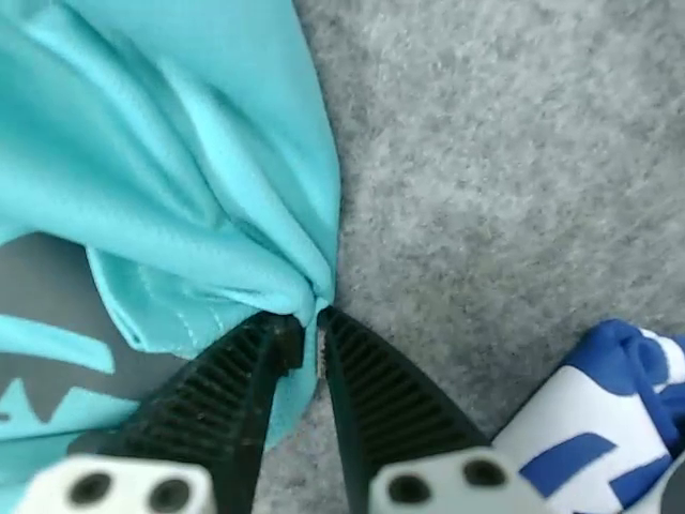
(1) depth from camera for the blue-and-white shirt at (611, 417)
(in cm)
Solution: About 11.4 centimetres
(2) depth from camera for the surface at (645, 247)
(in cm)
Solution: About 12.4 centimetres
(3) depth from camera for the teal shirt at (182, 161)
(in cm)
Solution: About 10.6 centimetres
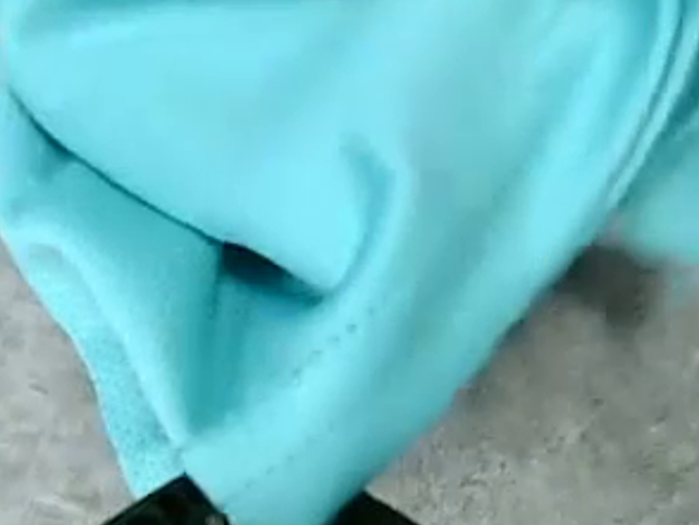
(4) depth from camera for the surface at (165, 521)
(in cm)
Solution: About 11.5 centimetres
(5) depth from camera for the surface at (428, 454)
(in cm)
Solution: About 18.4 centimetres
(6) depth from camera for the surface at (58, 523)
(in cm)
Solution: About 18.5 centimetres
